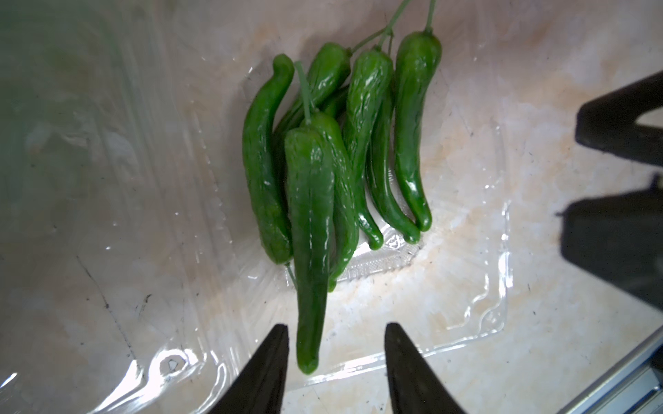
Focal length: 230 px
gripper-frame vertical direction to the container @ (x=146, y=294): down
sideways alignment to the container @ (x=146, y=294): 4.8 inches left
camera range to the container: 6.0 inches
